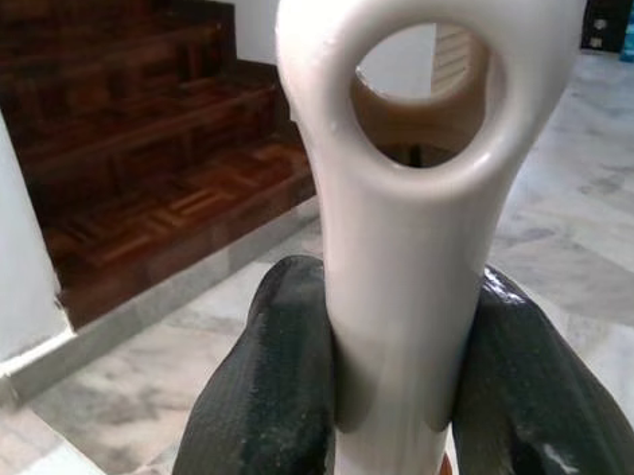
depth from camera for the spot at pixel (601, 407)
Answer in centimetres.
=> About 6.0cm
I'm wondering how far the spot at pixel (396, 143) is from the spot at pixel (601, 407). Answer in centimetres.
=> About 4.0cm
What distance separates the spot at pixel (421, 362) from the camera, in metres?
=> About 0.071m
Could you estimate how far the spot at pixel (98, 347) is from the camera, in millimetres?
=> About 1145mm
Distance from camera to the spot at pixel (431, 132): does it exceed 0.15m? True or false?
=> False
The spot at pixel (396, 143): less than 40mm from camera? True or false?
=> False
